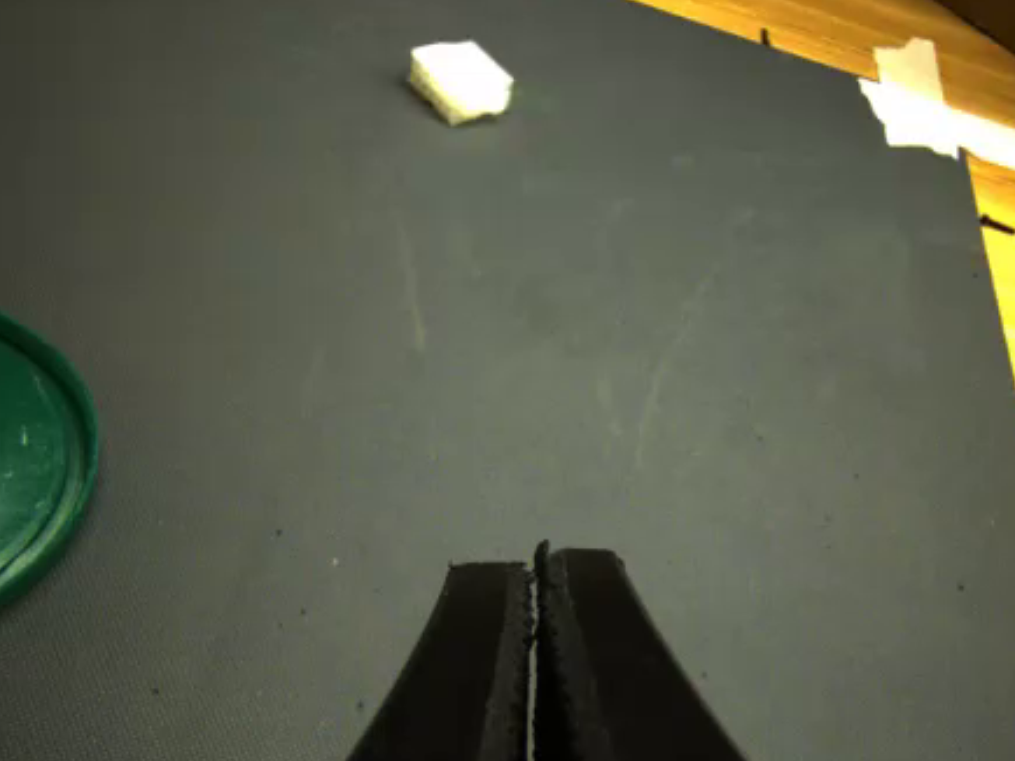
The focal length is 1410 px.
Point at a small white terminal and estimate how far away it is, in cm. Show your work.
Position in the image: (458, 80)
Edge pixels: (423, 44), (496, 117)
Span in pixels = √((496 − 423)² + (117 − 44)²) = 103 px
True span ≈ 2.8 cm
Depth = focal length × true span ÷ span in pixels = 1410 × 2.8 ÷ 103 = 38.3 cm
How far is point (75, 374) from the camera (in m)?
0.279
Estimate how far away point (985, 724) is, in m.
0.307
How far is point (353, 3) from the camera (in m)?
0.396
